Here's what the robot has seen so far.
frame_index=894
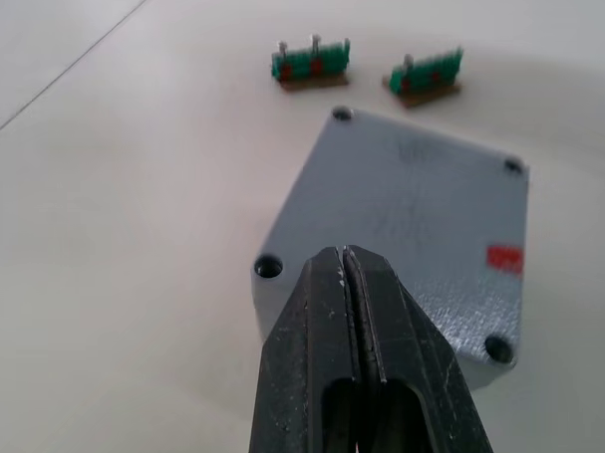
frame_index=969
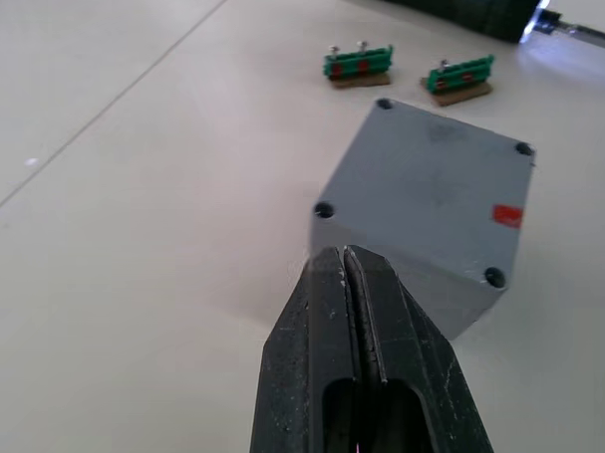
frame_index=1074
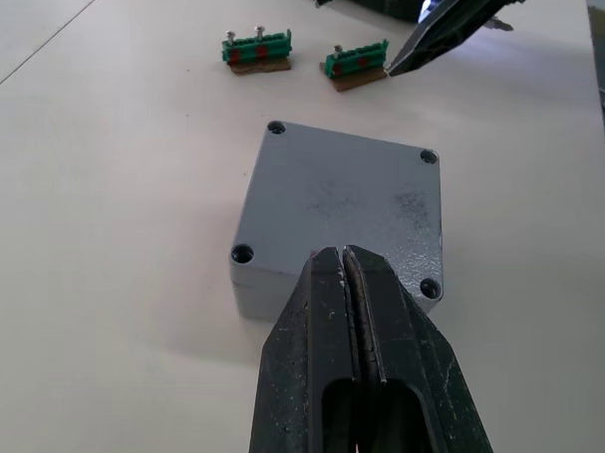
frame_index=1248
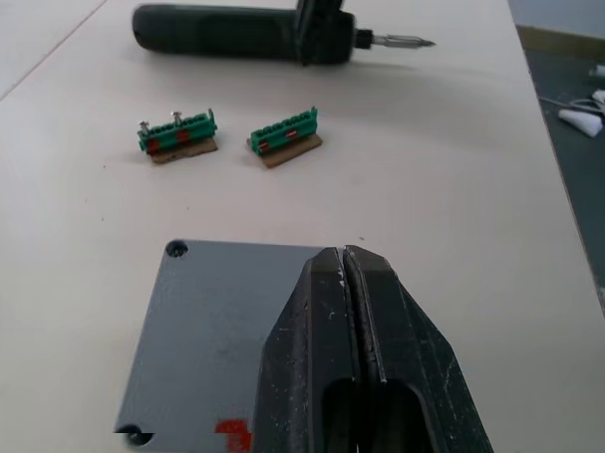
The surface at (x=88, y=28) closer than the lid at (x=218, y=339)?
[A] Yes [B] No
B
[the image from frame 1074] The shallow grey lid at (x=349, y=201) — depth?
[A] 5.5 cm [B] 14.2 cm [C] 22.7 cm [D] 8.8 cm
B
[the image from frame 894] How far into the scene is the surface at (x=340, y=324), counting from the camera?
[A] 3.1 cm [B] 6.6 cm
B
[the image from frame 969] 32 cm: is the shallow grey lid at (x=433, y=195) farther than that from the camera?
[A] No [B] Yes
A
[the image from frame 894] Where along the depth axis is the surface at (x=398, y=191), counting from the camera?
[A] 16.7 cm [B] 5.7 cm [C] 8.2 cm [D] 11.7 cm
D
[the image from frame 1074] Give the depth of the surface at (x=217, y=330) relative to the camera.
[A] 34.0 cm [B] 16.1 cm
B
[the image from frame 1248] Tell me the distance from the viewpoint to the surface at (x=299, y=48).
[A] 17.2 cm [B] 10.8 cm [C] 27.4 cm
C
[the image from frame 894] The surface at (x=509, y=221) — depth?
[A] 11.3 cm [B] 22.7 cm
A
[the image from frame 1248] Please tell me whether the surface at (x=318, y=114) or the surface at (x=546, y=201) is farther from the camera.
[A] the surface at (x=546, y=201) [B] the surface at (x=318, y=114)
B
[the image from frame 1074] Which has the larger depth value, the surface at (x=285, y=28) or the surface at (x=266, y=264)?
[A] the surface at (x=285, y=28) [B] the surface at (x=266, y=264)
A
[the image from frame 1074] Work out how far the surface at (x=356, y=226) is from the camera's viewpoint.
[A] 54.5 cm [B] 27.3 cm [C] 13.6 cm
C
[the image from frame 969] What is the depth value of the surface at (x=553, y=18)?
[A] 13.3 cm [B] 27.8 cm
B
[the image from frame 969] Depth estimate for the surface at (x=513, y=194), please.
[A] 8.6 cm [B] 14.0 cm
B
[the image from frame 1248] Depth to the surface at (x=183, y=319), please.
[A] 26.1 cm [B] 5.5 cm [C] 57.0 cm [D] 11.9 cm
D
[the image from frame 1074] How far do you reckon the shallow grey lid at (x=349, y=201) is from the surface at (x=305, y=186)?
1.7 cm
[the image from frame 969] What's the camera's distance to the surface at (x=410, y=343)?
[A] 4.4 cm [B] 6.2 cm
B
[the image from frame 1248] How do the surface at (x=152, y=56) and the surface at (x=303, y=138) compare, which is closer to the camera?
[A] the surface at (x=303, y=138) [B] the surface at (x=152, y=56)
A
